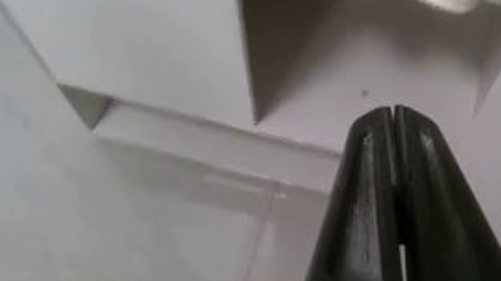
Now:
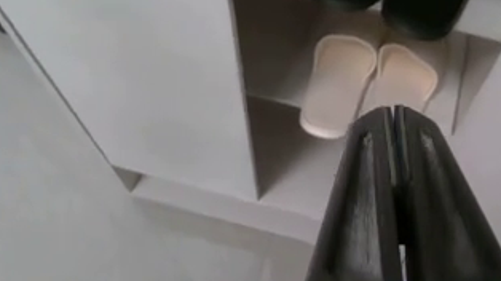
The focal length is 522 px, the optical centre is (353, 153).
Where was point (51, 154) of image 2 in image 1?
out of view
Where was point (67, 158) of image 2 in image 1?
[17, 93]
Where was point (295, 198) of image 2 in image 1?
[307, 122]
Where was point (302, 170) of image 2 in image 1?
[315, 87]
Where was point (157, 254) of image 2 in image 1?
[126, 208]
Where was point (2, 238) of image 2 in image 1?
out of view
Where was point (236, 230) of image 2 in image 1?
[230, 177]
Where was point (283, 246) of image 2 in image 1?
[290, 196]
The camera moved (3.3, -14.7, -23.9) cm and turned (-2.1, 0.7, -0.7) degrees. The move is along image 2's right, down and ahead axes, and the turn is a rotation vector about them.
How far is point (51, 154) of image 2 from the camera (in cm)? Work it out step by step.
Match in image 1: out of view, so can't triangulate
Depth by eye ≈ 108.8 cm
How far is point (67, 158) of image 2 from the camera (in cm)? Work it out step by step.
Match in image 1: (17, 93)
Lens distortion: small
With the camera's turn undone = (17, 93) rotated by (2.1, -0.7, 0.7) degrees = (7, 69)
Shift in y = 69 - 158 = -89 px
Pixels from centre = 69 - 153 = -84 px
Depth = (focal length · move down - pixels from centre · move ahead) / shift = (522 · (-14.7) - (-84) · (-23.9)) / (-89) = (-7673.4 - 2007.6) / (-89) = -9681 / (-89) = 108.8 cm
